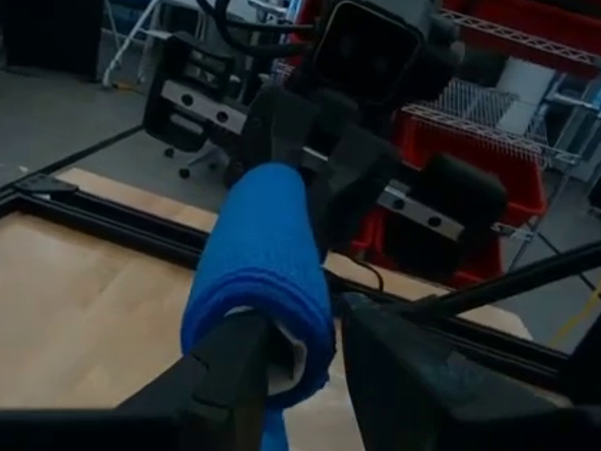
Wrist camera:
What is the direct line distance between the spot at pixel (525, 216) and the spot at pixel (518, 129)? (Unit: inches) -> 16.9in
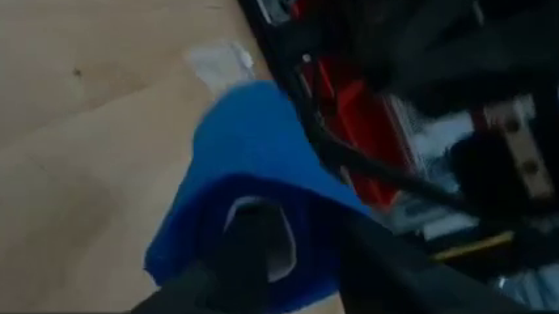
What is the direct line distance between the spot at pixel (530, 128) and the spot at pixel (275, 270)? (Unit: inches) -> 5.8in
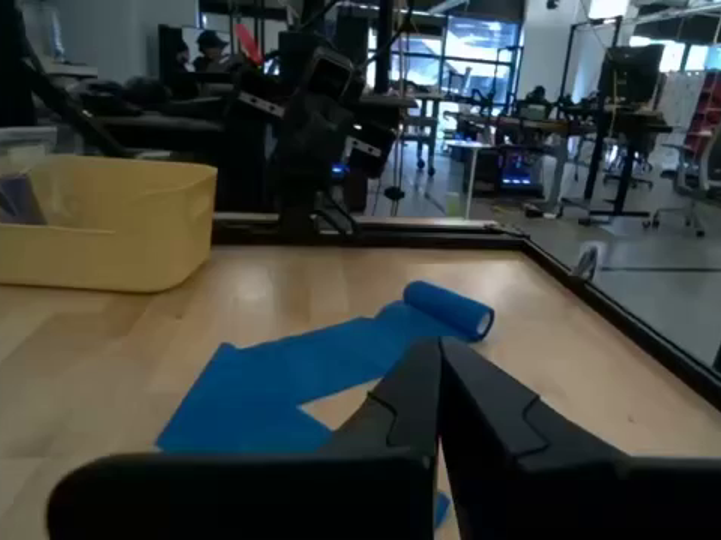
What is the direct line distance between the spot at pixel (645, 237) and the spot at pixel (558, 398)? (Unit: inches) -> 160.6in
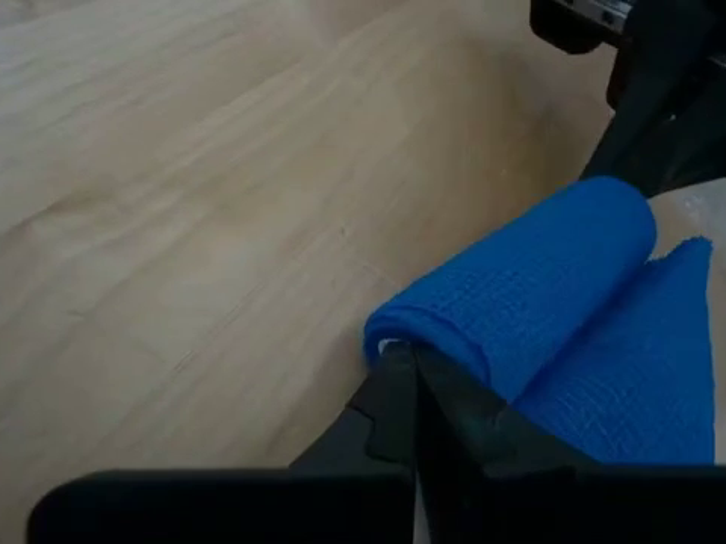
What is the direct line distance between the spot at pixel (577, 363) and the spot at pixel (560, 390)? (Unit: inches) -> 0.4in
